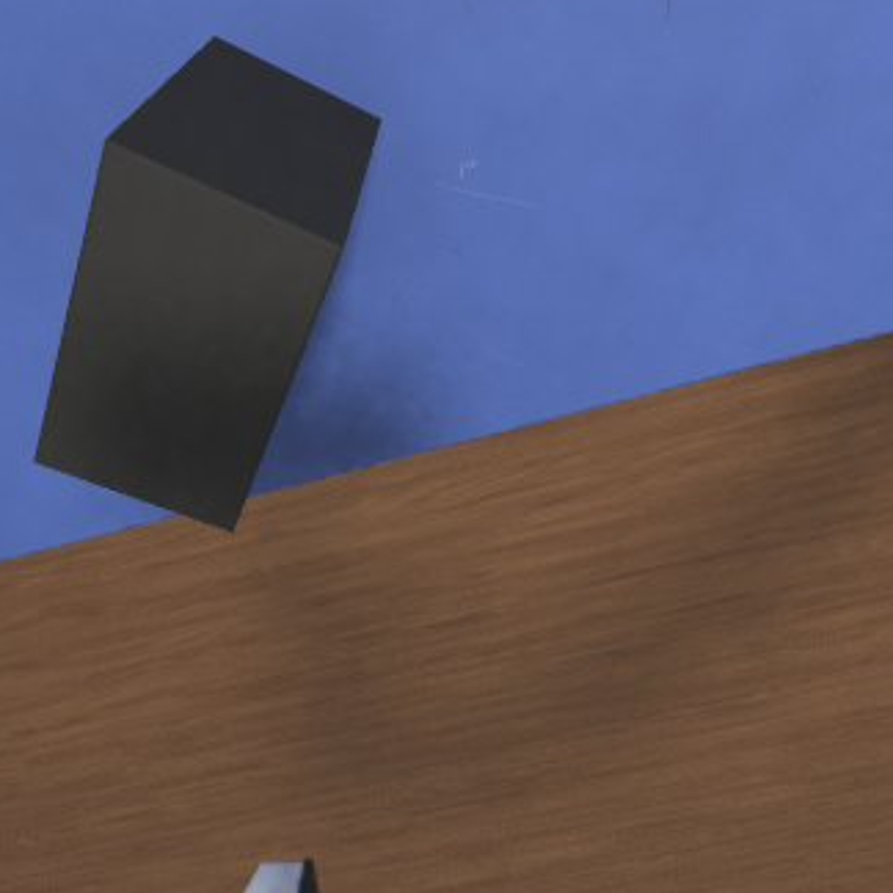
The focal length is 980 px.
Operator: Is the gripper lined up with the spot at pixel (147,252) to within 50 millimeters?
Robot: no
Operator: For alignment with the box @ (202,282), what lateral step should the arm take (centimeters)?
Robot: left by 7.7 centimeters
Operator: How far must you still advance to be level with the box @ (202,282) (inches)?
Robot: 4.2 inches
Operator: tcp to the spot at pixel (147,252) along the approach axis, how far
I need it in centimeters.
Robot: 10.7 centimeters
